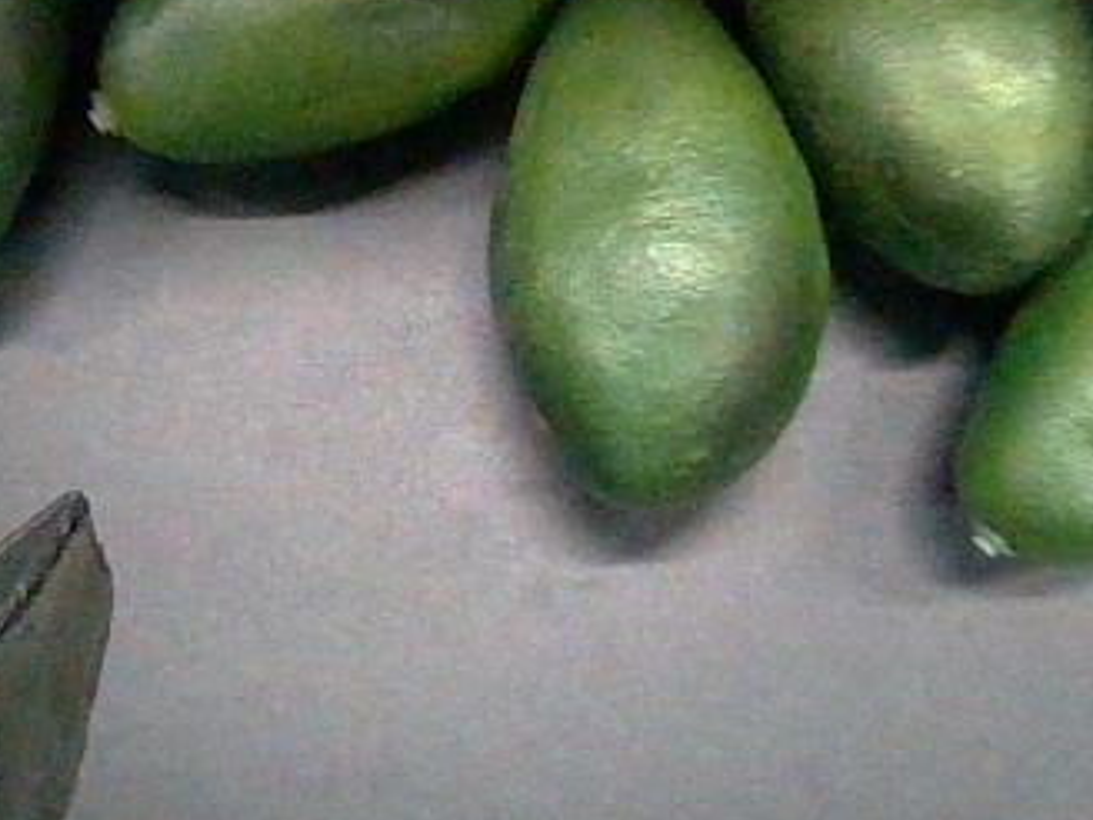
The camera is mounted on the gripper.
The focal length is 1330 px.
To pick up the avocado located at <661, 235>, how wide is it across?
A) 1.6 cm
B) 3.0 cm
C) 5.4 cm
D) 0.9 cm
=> C
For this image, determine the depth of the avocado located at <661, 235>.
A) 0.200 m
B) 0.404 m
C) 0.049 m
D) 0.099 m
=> A
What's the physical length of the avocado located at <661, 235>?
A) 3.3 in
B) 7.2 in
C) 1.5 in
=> A
